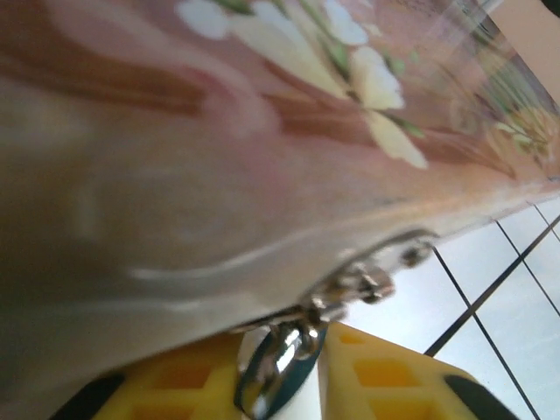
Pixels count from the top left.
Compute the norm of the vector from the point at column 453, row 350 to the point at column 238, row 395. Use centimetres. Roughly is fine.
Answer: 14 cm
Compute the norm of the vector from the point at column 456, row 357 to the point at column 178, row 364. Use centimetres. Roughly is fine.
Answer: 14 cm
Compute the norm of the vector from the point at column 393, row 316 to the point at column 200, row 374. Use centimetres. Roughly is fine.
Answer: 10 cm
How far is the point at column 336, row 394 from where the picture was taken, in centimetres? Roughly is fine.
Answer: 6 cm
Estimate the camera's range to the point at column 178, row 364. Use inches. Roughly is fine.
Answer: 3 in
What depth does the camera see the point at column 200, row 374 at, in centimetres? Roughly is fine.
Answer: 7 cm
